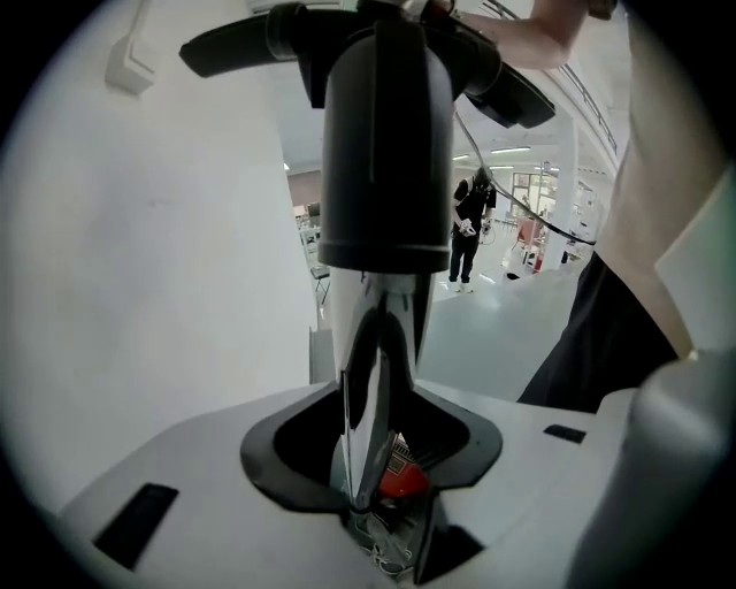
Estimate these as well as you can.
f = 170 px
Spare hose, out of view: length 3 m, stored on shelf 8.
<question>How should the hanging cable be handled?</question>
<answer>Move it gently aside without tugging, so it doesn't snag or strain its connections.</answer>
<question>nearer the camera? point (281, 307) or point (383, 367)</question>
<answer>point (383, 367)</answer>
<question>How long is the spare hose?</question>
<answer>3 m</answer>
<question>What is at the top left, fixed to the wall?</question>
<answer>It is a small white box-like fixture.</answer>
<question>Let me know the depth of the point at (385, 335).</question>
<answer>roughly 2.8 in</answer>
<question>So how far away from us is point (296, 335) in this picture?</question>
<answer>roughly 39.4 in</answer>
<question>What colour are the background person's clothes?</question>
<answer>Mostly black</answer>
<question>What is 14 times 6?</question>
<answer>84</answer>
